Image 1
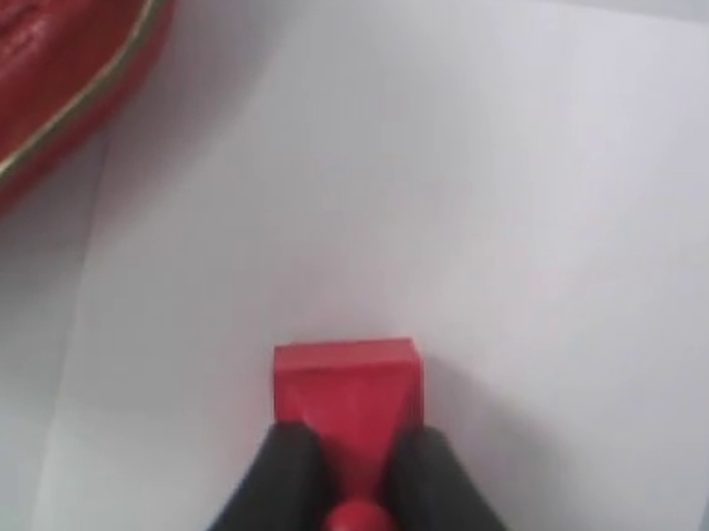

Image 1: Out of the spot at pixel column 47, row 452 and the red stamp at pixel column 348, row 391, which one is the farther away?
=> the spot at pixel column 47, row 452
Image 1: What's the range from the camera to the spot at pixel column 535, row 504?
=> 15.5 centimetres
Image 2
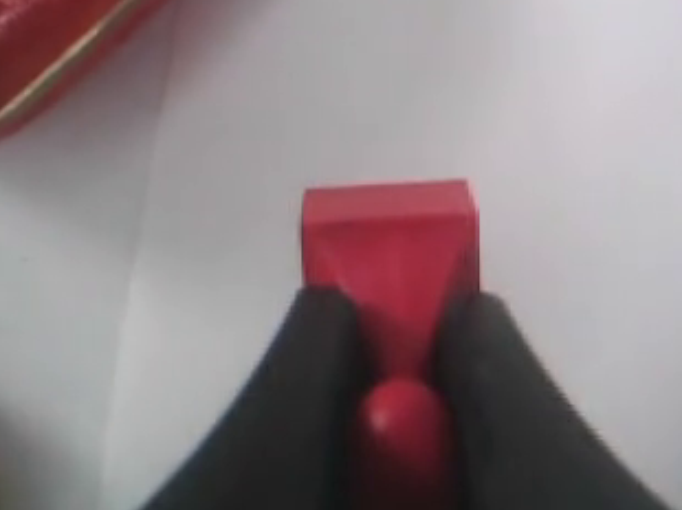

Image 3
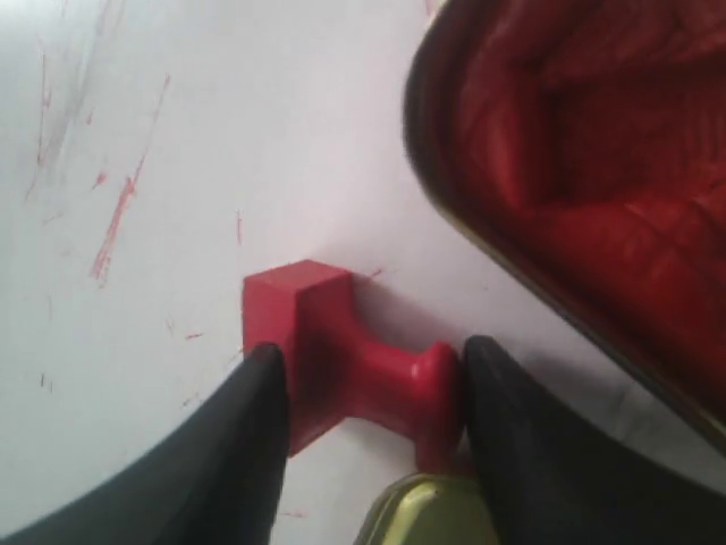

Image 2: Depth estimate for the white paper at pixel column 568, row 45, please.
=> 19.2 centimetres
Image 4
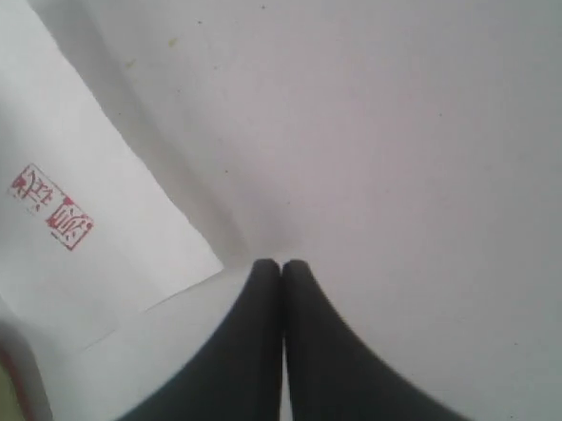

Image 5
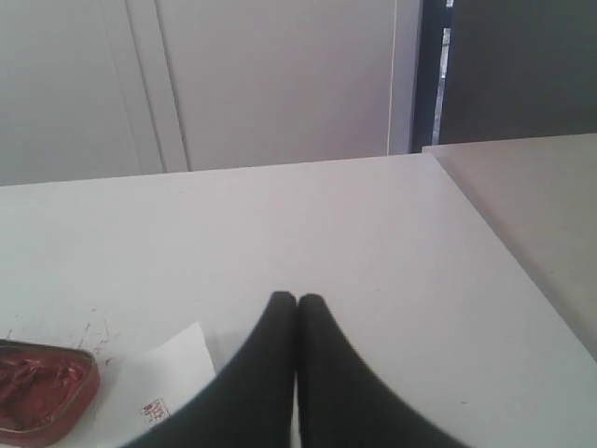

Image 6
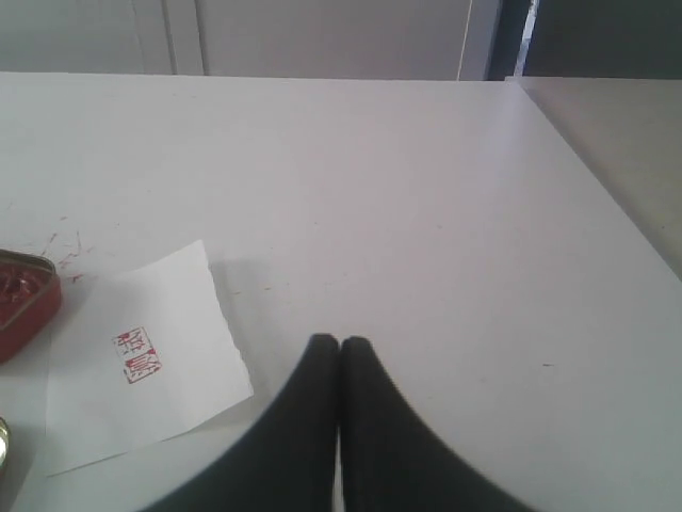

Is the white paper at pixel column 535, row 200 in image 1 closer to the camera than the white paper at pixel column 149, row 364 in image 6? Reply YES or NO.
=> YES
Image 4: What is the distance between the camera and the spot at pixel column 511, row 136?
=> 20.3 centimetres
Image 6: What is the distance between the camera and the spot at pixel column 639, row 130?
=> 58.9 centimetres
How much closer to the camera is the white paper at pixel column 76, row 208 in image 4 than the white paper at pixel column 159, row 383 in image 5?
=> 20.2 centimetres
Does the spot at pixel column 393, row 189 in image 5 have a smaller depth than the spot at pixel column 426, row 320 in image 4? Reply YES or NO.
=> NO
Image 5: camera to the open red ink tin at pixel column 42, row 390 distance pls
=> 41.7 centimetres
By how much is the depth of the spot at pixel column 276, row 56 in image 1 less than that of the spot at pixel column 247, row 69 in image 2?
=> 4.2 centimetres
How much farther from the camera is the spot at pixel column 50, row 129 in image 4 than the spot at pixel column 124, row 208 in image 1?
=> 6.5 centimetres
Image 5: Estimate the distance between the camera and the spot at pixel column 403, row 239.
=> 57.7 centimetres
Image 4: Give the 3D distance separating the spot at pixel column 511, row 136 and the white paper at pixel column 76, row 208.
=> 19.8 centimetres
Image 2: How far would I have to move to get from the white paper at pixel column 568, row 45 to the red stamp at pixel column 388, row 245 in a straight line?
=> 9.0 centimetres
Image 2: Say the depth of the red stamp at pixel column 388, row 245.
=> 11.8 centimetres
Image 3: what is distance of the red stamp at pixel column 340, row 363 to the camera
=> 11.8 centimetres
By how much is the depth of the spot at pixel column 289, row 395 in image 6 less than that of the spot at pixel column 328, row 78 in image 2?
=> 10.4 centimetres
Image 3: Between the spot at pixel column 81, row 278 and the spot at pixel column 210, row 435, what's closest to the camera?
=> the spot at pixel column 210, row 435
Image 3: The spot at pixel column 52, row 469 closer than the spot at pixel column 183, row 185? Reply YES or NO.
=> NO
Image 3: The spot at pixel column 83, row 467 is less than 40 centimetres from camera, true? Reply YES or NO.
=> YES
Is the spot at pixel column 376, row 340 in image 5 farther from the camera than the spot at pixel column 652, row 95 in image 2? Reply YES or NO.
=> YES
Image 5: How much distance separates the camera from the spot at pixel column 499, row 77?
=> 91.6 centimetres
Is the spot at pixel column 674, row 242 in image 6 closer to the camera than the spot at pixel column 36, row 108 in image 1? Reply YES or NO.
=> NO
